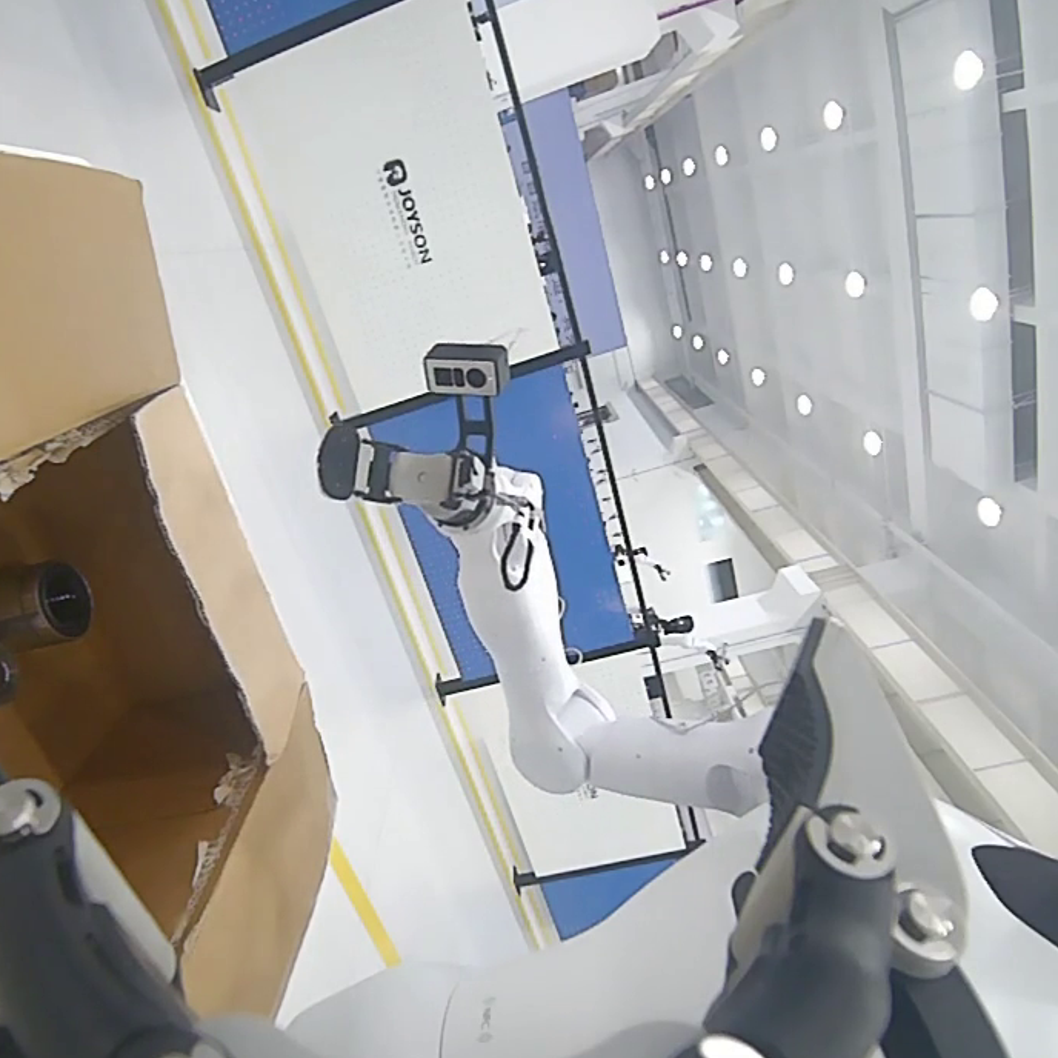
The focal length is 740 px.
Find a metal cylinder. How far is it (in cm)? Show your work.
Pixel: (22, 606)
Opposite edges: (11, 567), (20, 648)
Apparent size = sqrt((20 - 11)^2 + (648 - 567)^2) = 81 px
Real size: about 4.8 cm
Depth = focal length * real size / apparent size = 740 * 4.8 / 81 = 43.9 cm
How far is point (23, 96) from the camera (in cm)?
162.9
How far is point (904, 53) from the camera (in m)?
5.201
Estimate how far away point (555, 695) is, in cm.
79.2
